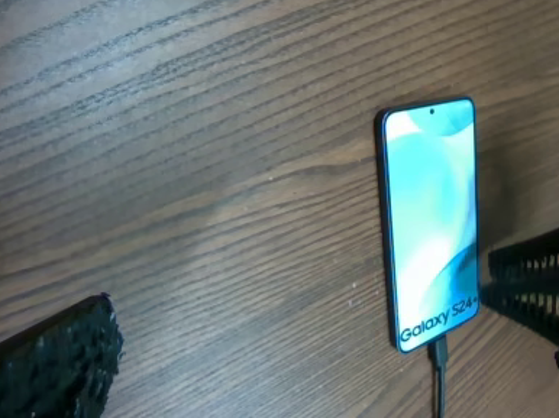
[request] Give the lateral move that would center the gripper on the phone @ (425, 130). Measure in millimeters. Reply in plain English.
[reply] The left/right gap between the gripper fingers and the phone @ (425, 130) measures 45 millimeters right.
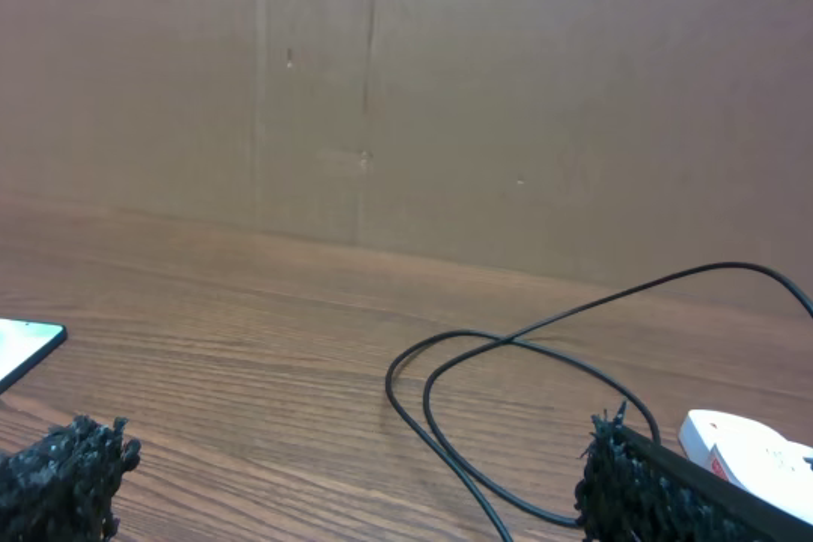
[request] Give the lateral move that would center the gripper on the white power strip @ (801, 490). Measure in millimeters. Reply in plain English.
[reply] The left/right gap between the gripper fingers and the white power strip @ (801, 490) measures 233 millimeters right.
